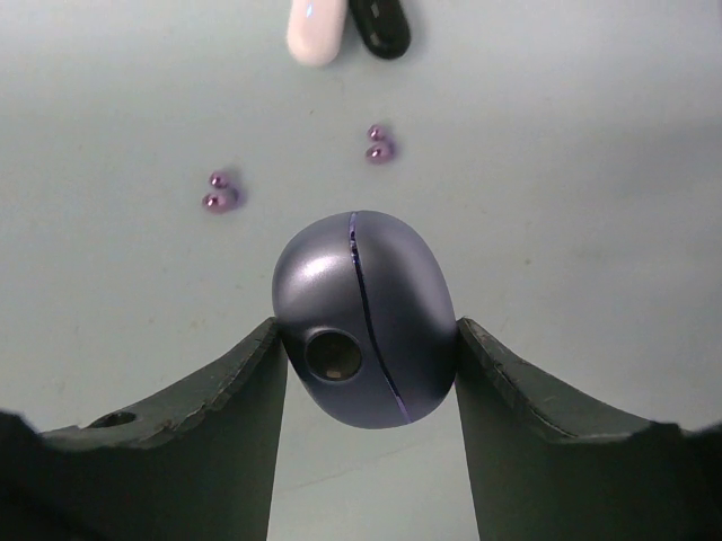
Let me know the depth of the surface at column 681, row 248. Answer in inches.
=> 17.4 in.
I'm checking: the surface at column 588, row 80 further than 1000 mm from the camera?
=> No.
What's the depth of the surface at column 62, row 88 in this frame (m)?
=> 0.332 m.
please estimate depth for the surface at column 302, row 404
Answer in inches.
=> 14.0 in.
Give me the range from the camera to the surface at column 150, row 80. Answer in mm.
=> 345 mm.
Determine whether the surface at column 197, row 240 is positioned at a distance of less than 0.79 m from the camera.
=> Yes.
